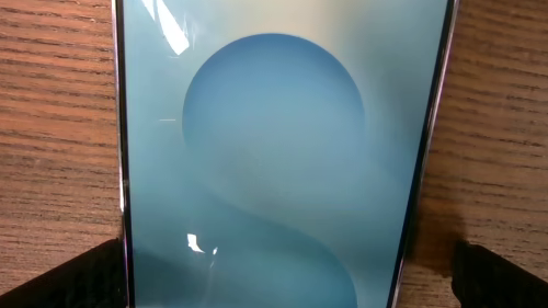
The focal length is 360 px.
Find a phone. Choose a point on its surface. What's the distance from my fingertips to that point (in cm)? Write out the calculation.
Where the fingertips would meet: pixel (295, 260), depth ≈ 9.5 cm
Phone: pixel (282, 31), depth ≈ 7.9 cm
Ahead = object depth - fingertip depth = 7.9 - 9.5 = -1.6 cm
Right of the fingertips ≈ -0.3 cm
Down from the fingertips ≈ -5.7 cm
Straight-line distance = sqrt(ahead^2 + right^2 + down^2) = sqrt((-1.6)^2 + (-0.3)^2 + (-5.7)^2) = 5.9 cm
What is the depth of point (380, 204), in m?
0.092
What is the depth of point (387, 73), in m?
0.083
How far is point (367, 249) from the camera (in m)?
0.096
